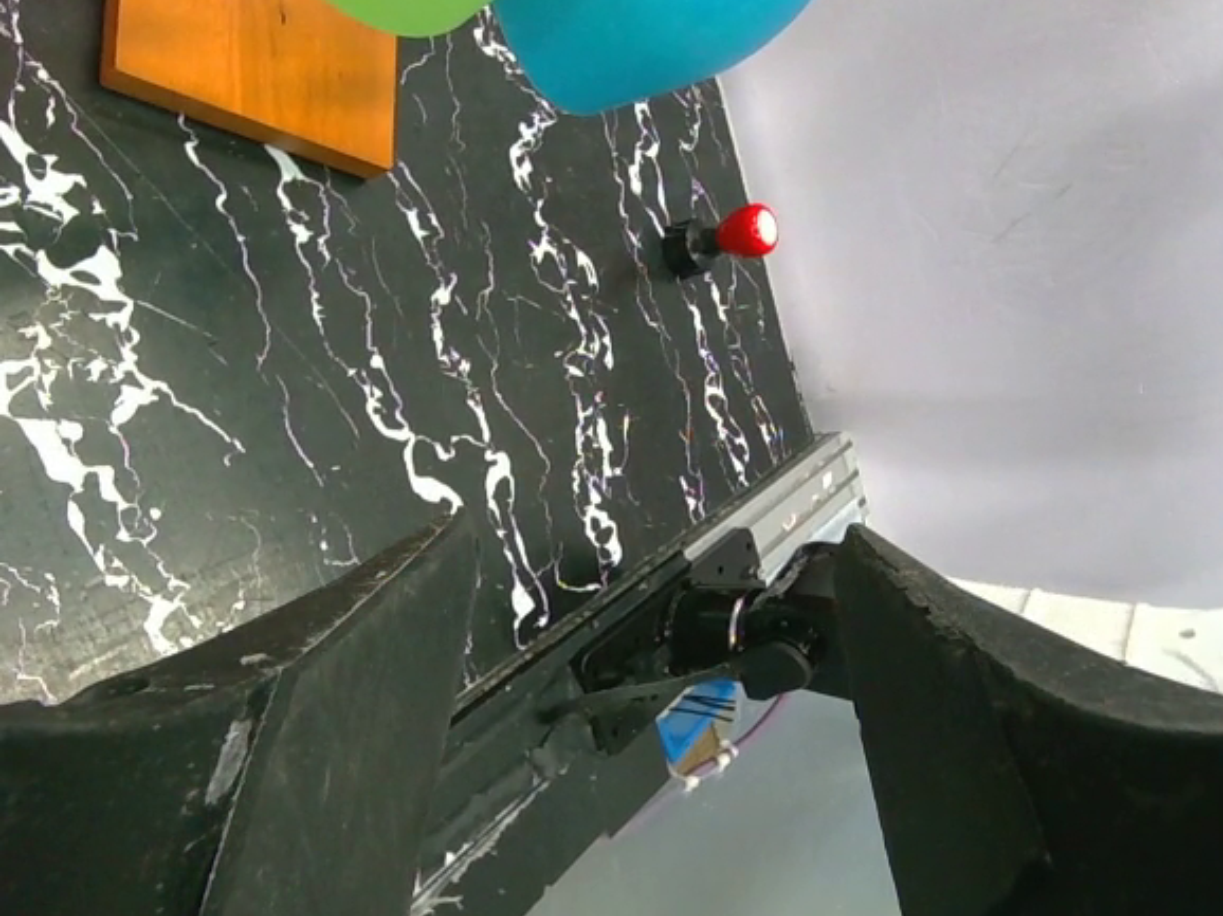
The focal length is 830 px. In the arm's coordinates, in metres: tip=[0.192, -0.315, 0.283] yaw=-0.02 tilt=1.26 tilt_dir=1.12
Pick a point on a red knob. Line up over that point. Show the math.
Red knob: pixel (750, 235)
Spot straight below the gripper: (107, 557)
Offset right in the image ≈ 0.334 m
Offset up in the image ≈ 0.222 m
Image right, in the arm's axes = (cos(yaw), sin(yaw)) = (cos(-0.02), sin(-0.02)) = (1.000, -0.020)
Image up, in the arm's axes = (-sin(yaw), cos(yaw)) = (0.020, 1.000)
Move = offset right × image right + offset up × image up = 0.334 × (1.000, -0.020) + 0.222 × (0.020, 1.000) = (0.338, 0.215) m
Target = tip + move = (0.192, -0.315) + (0.338, 0.215) = (0.530, -0.100) m
Length of the move = √(0.338² + 0.215²) = 0.401 m
Lined up before the move (within 0.02 m)? 0.401 ≥ 0.02, so no
